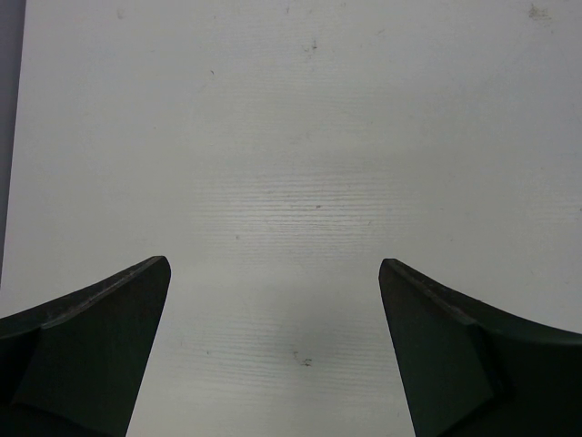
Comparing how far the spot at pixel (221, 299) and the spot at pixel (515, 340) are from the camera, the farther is the spot at pixel (221, 299).
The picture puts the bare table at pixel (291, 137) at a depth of 31cm.
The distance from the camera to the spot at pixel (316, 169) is 31cm.
